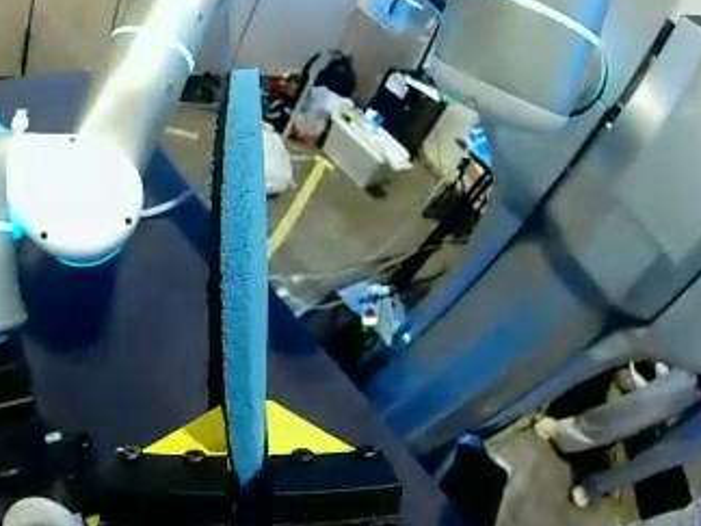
Now find how far the surface at x=126, y=213 is from the surface at x=459, y=392. (Unit: centimetres) ~71.1 centimetres
30 centimetres — is the surface at x=180, y=410 closer than that to the camera? Return a boolean. False
What is the direct line distance between the surface at x=180, y=410 and the surface at x=120, y=102 in centimetres? ~32.3 centimetres
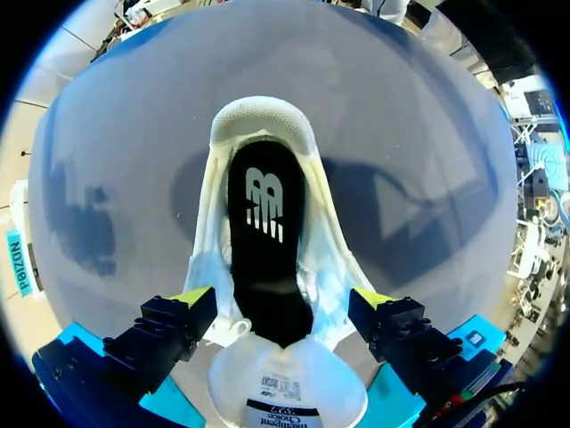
Now find how far the surface at x=201, y=177 is from the surface at x=208, y=368. (Unit: centimetres) ~29.0 centimetres
10 centimetres — is the surface at x=354, y=218 closer than that to the camera? Return a boolean. False
What is the direct line distance between the surface at x=145, y=285 and the surface at x=337, y=188 in centimetres? ~27.0 centimetres
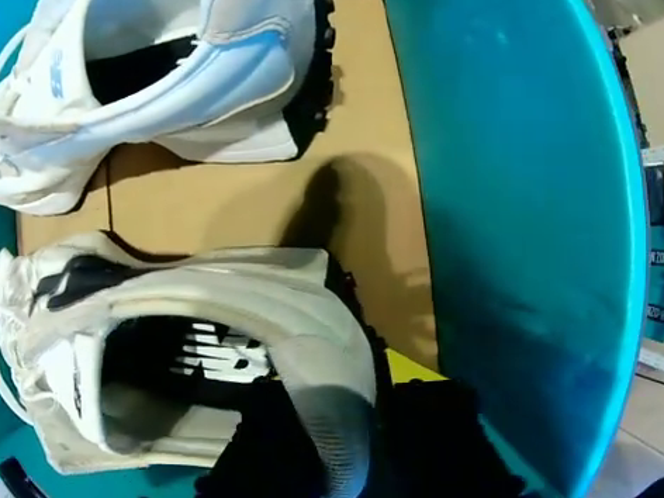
Now find how far the shoebox near x=365, y=106 is from the surface at x=280, y=317. (Unit: centimetres) ~14.2 centimetres
30 centimetres — is the shoebox near x=365, y=106 closer than that to the camera? Return a boolean. True
What is the direct line distance between the wall near x=511, y=176 and the surface at x=479, y=168 in centimetres? ~2.1 centimetres
